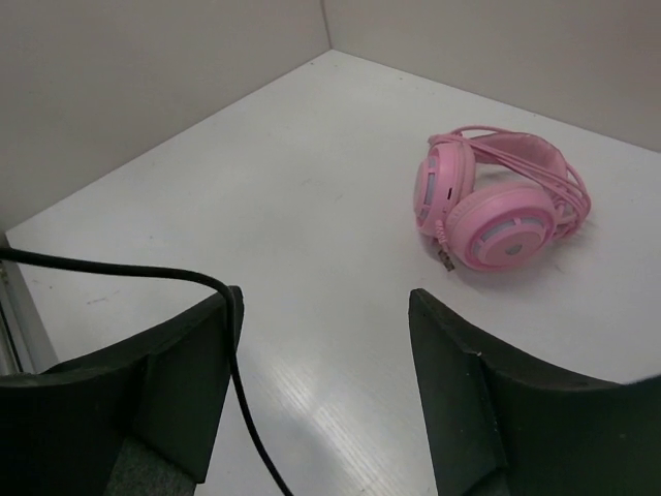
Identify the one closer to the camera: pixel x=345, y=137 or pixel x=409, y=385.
pixel x=409, y=385

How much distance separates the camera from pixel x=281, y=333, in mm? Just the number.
427

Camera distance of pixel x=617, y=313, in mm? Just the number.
382

